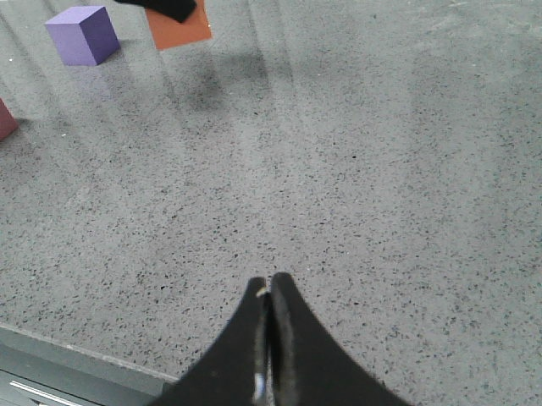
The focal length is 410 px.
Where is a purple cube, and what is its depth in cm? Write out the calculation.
Location: (81, 31)
Endpoints: (57, 48), (111, 22)
Size in pixels = sqrt((111 - 57)^2 + (48 - 22)^2) = 60 px
Real size ≈ 8.3 cm
Distance = focal length * real size / size in pixels = 410 * 8.3 / 60 = 56.7 cm
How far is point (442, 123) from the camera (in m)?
0.36
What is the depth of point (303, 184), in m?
0.33
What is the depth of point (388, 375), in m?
0.21
